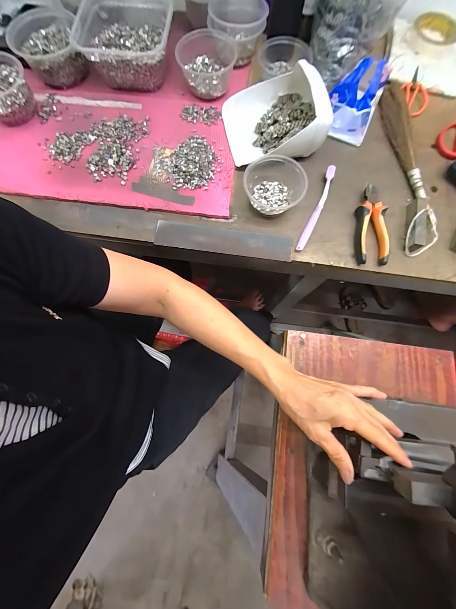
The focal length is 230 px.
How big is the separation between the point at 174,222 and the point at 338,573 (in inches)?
23.18

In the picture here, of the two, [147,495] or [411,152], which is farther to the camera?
[147,495]

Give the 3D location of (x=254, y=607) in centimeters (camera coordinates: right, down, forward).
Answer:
(9.6, 109.9, 83.4)

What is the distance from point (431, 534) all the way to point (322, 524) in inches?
5.15

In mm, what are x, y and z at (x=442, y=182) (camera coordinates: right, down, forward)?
(419, -238, 451)

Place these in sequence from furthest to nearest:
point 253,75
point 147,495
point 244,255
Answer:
point 147,495 > point 253,75 > point 244,255

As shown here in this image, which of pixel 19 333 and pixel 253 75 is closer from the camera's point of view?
pixel 19 333

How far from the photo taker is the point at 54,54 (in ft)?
1.431

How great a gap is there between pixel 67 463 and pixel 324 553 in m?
0.370

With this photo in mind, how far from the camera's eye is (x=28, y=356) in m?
0.186

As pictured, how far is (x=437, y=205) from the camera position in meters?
0.443

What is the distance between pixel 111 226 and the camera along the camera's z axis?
0.429 meters

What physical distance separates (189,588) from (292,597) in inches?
33.58

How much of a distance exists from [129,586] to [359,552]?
1.019m

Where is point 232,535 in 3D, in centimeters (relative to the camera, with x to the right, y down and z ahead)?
(1.6, 88.1, 87.9)

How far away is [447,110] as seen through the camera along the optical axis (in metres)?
0.491

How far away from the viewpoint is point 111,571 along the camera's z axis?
33.51 inches

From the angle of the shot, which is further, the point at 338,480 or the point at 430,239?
the point at 430,239

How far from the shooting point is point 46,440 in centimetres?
18.7

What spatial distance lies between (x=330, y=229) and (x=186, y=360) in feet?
1.370

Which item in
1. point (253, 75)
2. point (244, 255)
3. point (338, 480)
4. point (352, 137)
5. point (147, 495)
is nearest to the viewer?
point (338, 480)

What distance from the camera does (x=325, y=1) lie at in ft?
1.395

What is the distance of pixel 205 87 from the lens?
1.538 ft
